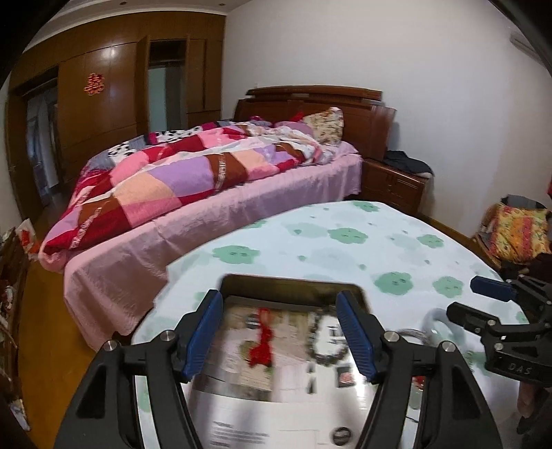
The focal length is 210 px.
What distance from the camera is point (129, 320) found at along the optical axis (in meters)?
0.60

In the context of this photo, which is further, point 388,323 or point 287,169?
point 287,169

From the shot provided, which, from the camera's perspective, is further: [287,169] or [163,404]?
[287,169]

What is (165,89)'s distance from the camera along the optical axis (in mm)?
2648

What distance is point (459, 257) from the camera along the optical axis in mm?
296

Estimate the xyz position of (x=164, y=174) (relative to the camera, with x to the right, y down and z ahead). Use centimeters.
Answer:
(-42.5, -23.7, 68.9)

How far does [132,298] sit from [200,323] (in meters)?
0.72

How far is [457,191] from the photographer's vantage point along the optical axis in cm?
126.5

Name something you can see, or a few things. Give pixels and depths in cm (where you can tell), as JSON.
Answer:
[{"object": "dark bead bracelet", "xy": [324, 341]}, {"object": "bed", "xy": [193, 193], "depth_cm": 74.1}, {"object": "wooden nightstand", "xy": [393, 186], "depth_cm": 135.9}, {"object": "red knotted cord", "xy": [262, 341]}, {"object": "patterned cushion", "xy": [518, 235]}, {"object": "metal tin", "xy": [289, 282], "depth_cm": 20.7}]

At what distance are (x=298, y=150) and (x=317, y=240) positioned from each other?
40.45 inches

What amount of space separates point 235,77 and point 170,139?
1799 millimetres

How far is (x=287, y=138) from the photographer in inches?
52.13

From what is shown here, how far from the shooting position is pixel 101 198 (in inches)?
23.44

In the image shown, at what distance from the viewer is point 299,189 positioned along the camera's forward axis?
1.06 m

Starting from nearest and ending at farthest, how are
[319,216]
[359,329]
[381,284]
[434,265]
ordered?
[359,329], [381,284], [434,265], [319,216]

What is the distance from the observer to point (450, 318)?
123 mm

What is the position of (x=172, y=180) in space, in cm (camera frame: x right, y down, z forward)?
(-38.8, -21.2, 69.2)

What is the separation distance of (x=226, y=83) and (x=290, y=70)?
1332 mm
